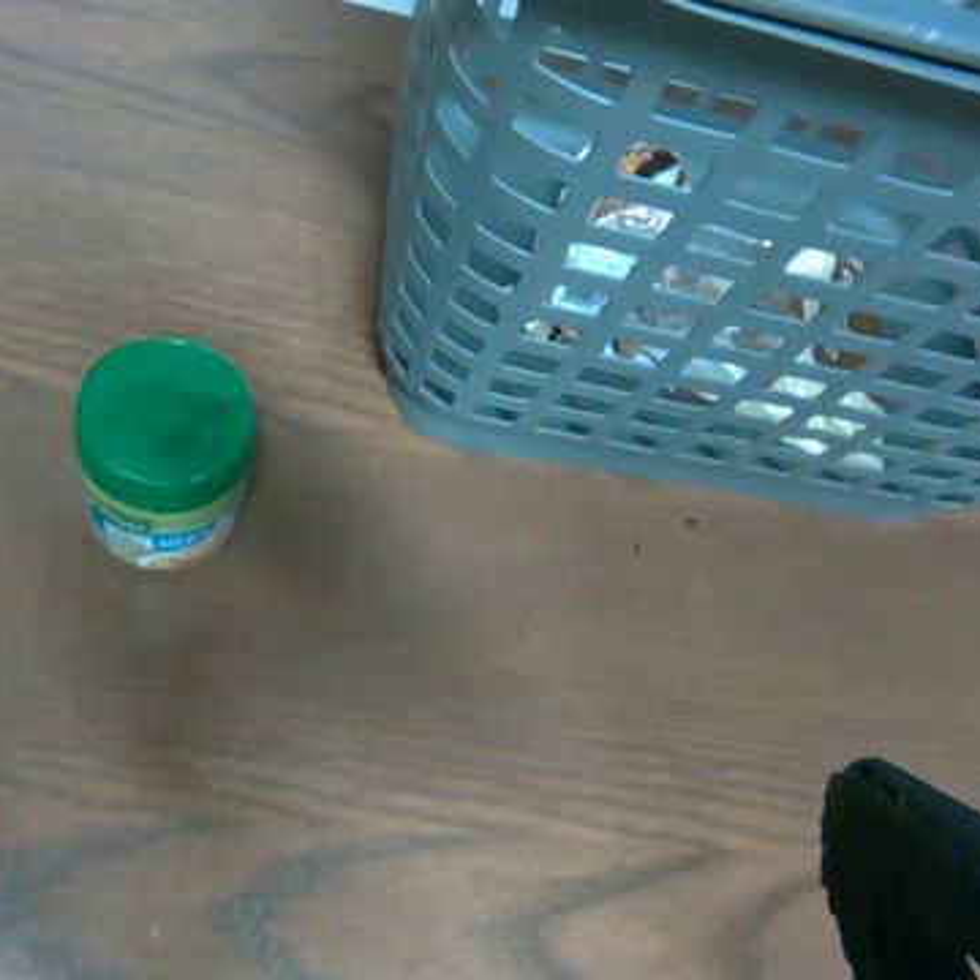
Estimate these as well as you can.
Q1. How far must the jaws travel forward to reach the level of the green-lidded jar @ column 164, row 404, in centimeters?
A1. 24.0

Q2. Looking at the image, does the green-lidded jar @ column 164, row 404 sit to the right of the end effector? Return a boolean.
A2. false

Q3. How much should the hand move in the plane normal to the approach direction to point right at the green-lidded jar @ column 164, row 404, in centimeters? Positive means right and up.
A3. [-8.5, -4.4]

